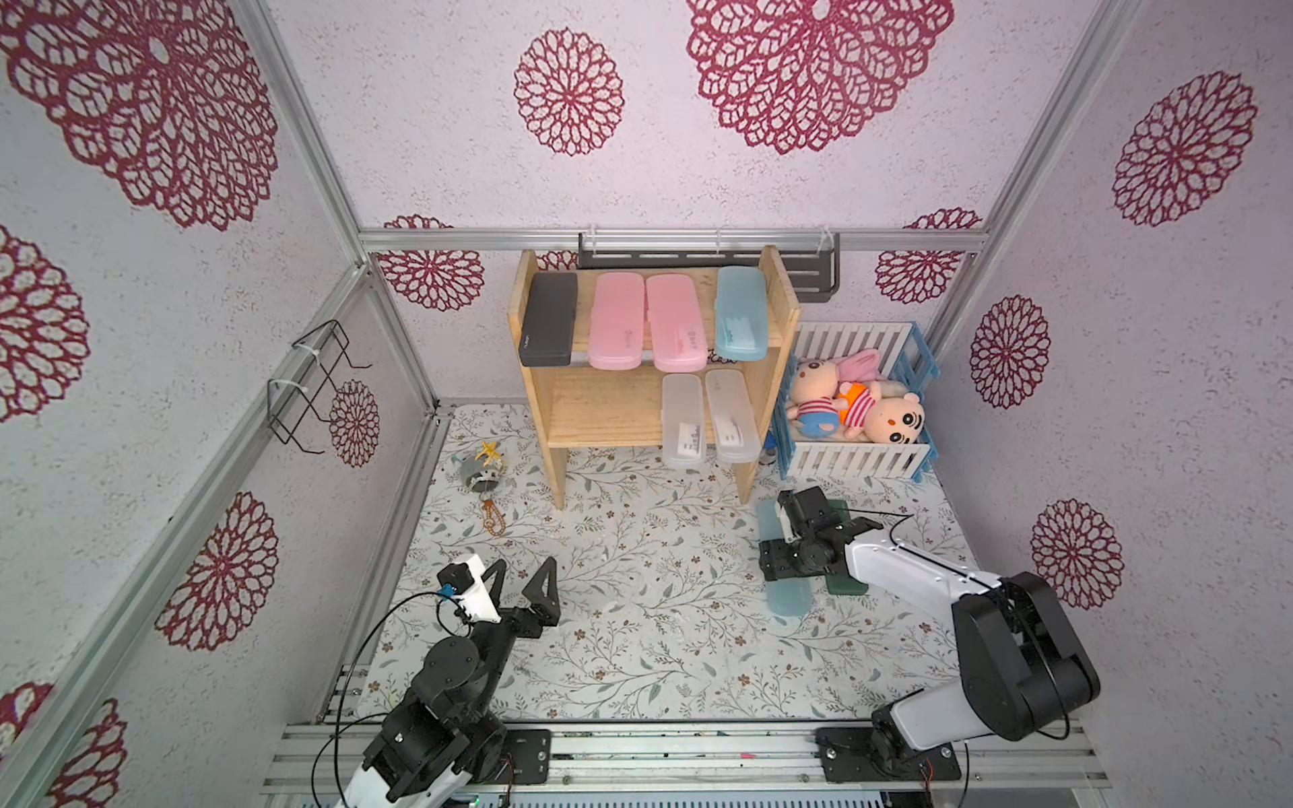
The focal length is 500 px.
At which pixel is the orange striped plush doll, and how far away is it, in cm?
(883, 411), 102.7 cm
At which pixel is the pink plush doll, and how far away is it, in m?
(817, 384), 1.064 m
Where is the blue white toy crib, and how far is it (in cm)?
(905, 356), 116.1 cm
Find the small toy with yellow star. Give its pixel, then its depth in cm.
(485, 473), 102.7 cm
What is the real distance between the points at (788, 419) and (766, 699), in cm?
55.2
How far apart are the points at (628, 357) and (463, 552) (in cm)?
55.6
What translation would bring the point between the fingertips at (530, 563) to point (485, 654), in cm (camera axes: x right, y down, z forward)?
-2.9, 8.5, -11.4
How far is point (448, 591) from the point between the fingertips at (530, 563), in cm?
14.6
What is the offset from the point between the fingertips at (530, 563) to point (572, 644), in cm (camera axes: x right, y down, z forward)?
4.2, 17.2, 13.7
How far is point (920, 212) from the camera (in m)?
0.944
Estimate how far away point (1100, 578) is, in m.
0.749
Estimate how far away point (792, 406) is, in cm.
111.6
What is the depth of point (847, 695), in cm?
81.5
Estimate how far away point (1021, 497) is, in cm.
91.1
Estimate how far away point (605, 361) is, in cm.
68.4
